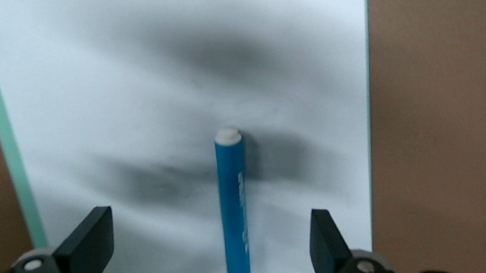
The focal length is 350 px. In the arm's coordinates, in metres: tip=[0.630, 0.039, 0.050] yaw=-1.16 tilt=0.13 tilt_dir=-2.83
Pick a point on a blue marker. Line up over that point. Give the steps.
Blue marker: pixel (236, 222)
Going straight down, the gripper lands at: (219, 179)
Error right in the picture ≈ 0.008 m
Error up in the picture ≈ -0.029 m
Picture right, in the arm's axes = (cos(yaw), sin(yaw)) = (cos(-1.16), sin(-1.16)) = (0.399, -0.917)
Picture up, in the arm's axes = (-sin(yaw), cos(yaw)) = (0.917, 0.399)
Move = error right × picture right + error up × picture up = 0.008 × (0.399, -0.917) + (-0.029) × (0.917, 0.399) = (-0.023, -0.019) m
Target = tip + move = (0.630, 0.039) + (-0.023, -0.019) = (0.607, 0.020) m
Distance to move = √((-0.023)² + (-0.019)²) = 0.030 m
Lined up before moving (within 0.02 m)? 0.030 ≥ 0.02, so no
